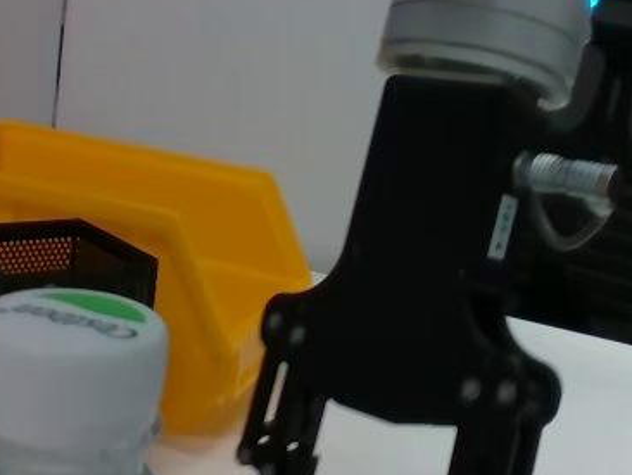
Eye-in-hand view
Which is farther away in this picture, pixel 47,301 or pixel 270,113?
Pixel 270,113 is deeper.
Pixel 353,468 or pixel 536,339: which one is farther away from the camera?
Pixel 536,339 is farther.
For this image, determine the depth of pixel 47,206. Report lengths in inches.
Pixel 47,206 sits about 20.0 in away.
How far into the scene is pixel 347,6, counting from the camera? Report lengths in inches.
32.7 in.
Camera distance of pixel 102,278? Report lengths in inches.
I'd say 16.9 in.
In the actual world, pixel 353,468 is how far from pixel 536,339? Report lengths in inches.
It's about 11.2 in.
